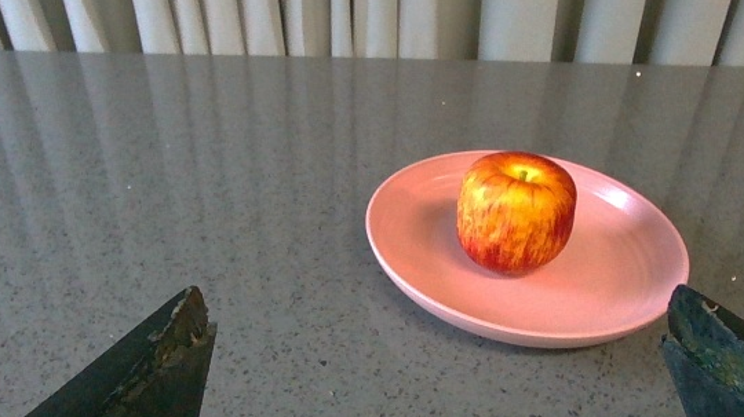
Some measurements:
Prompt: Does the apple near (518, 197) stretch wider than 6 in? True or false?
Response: false

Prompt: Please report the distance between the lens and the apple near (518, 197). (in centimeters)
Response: 30.0 cm.

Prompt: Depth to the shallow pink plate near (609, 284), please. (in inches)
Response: It's 13.0 in away.

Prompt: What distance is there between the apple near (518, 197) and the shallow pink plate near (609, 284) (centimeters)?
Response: Roughly 8.8 cm in a straight line.

